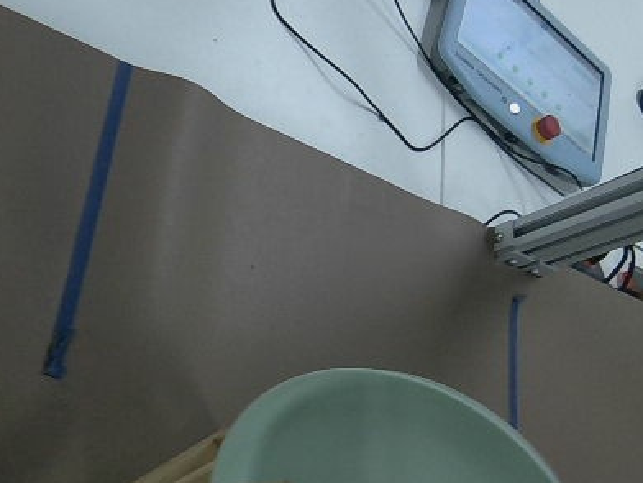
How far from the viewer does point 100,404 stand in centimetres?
44.2

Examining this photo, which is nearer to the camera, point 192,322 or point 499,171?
point 192,322

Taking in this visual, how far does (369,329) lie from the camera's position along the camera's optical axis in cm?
58.9

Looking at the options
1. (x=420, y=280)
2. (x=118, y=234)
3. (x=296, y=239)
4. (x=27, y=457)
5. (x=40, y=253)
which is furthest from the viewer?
(x=420, y=280)

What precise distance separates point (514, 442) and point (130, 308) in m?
0.25

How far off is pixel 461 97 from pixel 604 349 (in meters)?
0.34

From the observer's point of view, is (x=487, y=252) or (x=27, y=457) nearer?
(x=27, y=457)

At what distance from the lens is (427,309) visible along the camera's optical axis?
63.6 centimetres

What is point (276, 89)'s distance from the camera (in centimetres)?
75.3

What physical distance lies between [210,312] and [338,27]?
44.3cm

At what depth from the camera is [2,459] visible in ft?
1.32

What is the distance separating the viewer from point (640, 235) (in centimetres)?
64.4

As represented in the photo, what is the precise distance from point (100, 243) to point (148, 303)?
47mm

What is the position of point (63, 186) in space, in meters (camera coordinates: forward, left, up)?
(0.470, 0.160, 0.034)

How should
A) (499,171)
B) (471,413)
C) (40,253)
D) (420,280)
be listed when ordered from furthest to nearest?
1. (499,171)
2. (420,280)
3. (40,253)
4. (471,413)

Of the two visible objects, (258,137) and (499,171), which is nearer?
(258,137)

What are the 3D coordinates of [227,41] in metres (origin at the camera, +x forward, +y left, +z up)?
(0.732, 0.090, 0.191)

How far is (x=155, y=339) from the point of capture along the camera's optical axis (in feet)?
1.56

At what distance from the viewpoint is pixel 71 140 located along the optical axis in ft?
1.59

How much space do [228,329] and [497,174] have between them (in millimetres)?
522

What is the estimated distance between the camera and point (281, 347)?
1.749ft

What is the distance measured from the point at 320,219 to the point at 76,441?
25.1 cm

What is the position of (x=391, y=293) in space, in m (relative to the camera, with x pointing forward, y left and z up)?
(0.616, -0.056, -0.042)
